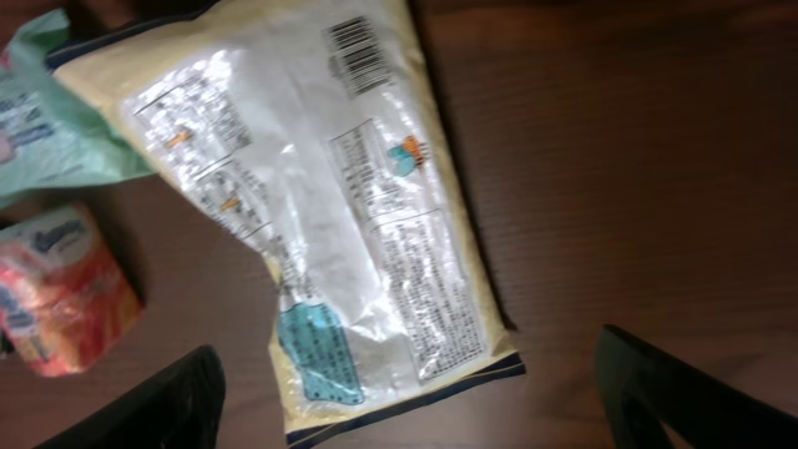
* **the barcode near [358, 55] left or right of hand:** left
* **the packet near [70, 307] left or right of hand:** left
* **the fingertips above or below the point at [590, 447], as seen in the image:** above
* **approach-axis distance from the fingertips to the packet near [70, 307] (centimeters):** 8
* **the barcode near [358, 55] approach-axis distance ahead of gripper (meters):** 0.09
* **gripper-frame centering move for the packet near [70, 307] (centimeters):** left by 15, down by 4
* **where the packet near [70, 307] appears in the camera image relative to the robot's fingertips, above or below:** above
